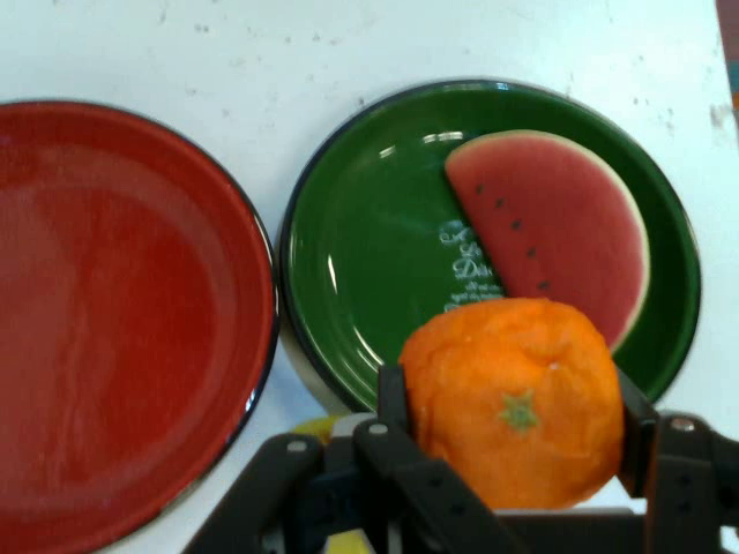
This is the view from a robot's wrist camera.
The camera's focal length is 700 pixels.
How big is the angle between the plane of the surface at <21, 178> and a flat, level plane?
Around 28°
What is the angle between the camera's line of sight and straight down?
Around 21°
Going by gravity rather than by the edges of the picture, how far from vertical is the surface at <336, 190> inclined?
Around 46°
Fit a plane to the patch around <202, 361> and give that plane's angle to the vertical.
Around 82°
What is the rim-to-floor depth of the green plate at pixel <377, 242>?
Around 0.027 meters
